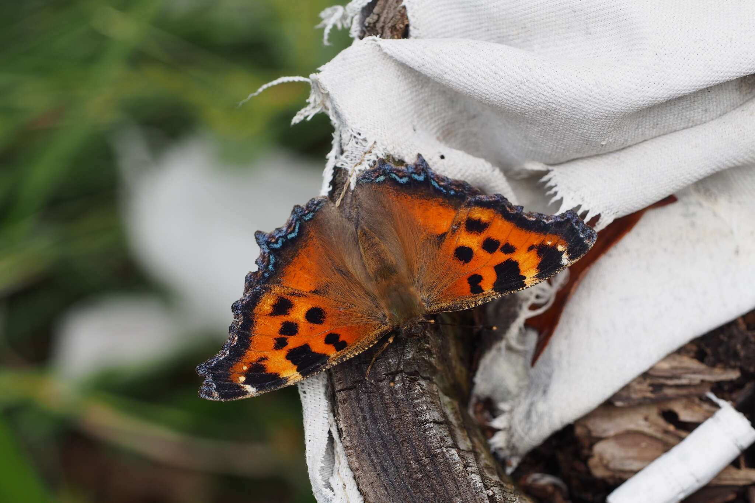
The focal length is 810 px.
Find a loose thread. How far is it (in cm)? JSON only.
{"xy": [272, 84], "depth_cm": 11.3}
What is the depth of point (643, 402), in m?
0.12
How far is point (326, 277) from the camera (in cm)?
12.4
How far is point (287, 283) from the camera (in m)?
0.12
